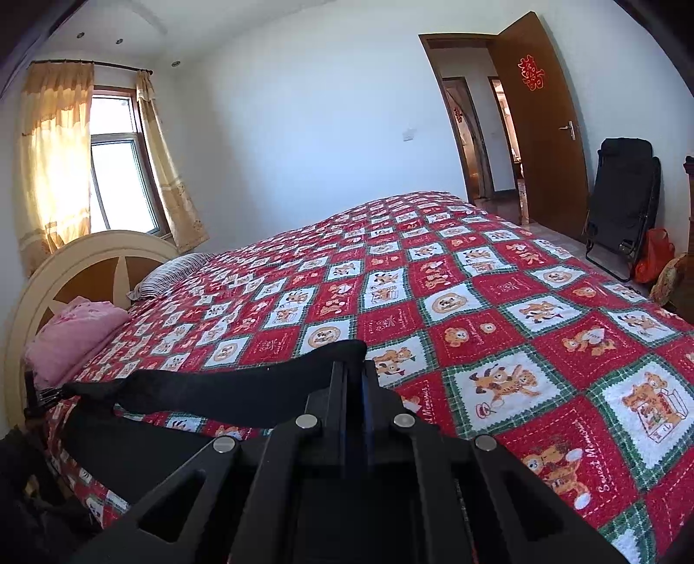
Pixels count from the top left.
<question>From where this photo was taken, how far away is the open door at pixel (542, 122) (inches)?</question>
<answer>57.5 in</answer>
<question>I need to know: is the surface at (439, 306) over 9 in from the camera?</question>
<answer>yes</answer>
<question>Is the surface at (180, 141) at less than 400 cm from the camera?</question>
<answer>yes</answer>
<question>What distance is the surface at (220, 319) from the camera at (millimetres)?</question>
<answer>610 mm</answer>
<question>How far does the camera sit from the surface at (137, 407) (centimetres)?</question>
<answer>32.5 cm</answer>
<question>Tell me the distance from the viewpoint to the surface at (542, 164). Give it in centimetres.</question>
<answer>176.4 cm</answer>
